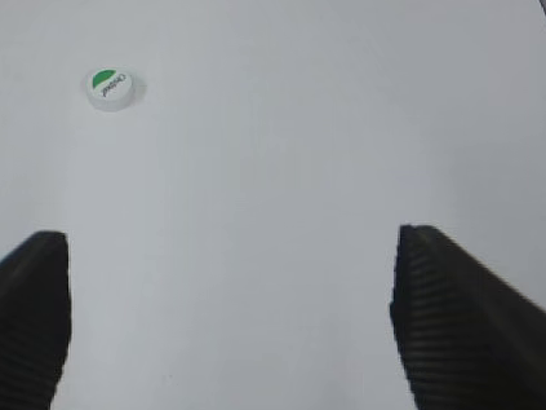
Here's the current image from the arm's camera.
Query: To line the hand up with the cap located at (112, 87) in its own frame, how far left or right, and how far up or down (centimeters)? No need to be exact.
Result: Left 8 cm, down 7 cm.
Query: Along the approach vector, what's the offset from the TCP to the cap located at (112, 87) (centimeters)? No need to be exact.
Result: 31 cm.
